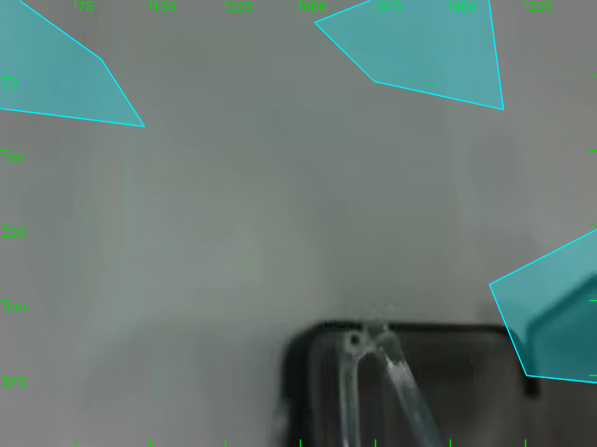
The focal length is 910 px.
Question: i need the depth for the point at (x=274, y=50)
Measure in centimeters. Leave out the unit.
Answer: 24.5

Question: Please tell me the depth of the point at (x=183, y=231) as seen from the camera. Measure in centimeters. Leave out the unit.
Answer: 22.0

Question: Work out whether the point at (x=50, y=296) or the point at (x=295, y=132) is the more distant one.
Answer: point at (x=295, y=132)

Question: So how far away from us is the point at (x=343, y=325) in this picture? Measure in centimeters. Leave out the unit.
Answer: 22.8

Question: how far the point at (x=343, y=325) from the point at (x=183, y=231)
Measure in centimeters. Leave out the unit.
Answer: 4.6

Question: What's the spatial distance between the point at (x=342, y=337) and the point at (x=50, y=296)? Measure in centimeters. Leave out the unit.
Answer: 7.0

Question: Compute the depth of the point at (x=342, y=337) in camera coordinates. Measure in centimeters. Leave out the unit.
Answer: 22.3

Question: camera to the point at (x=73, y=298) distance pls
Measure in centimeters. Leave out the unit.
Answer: 20.4

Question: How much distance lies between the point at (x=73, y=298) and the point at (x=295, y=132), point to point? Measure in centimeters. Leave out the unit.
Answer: 7.5

